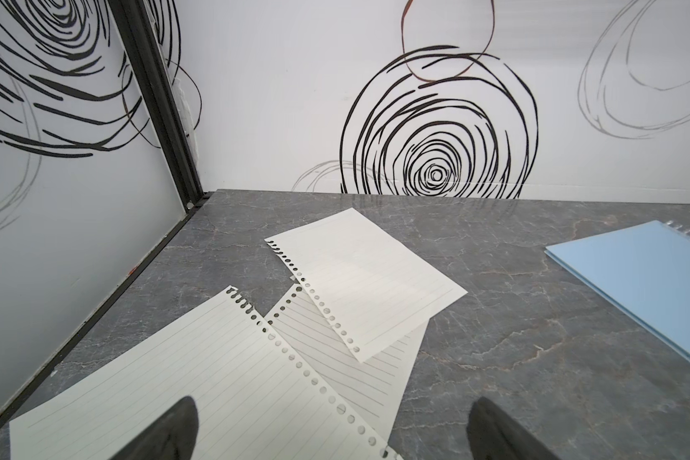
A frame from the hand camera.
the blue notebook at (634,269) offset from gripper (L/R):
Right 33.2 centimeters.
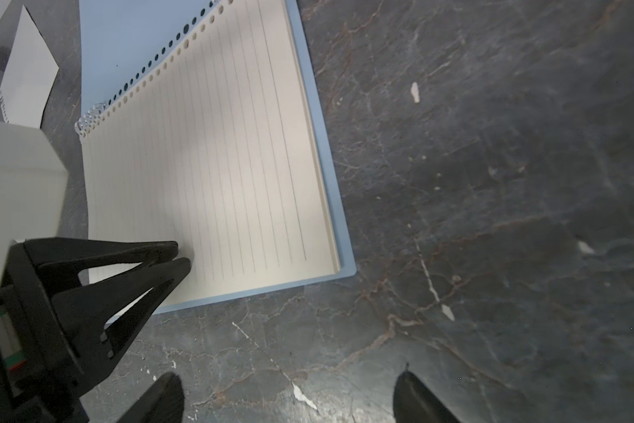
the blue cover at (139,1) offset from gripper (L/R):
Left 13.7 centimeters.
